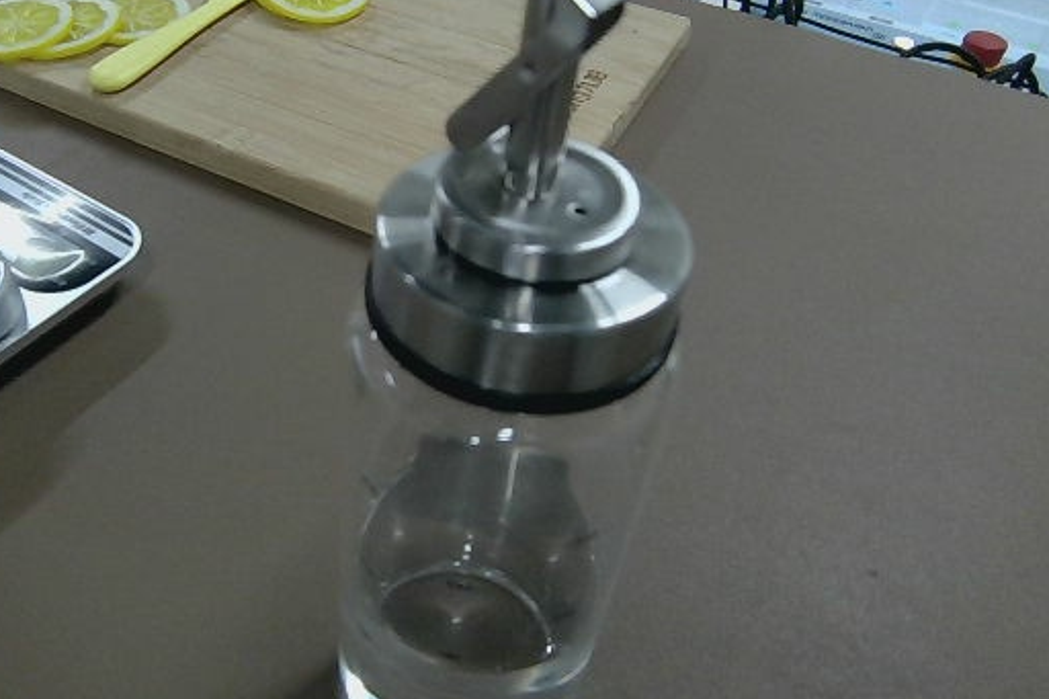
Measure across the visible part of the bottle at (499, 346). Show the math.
True size ≈ 5.3 cm
Endpoints: (353, 323), (673, 374)
Apparent size = sqrt((673 - 353)^2 + (374 - 323)^2) = 324 px
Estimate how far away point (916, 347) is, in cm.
36.4
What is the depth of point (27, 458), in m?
0.312
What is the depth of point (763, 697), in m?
0.261
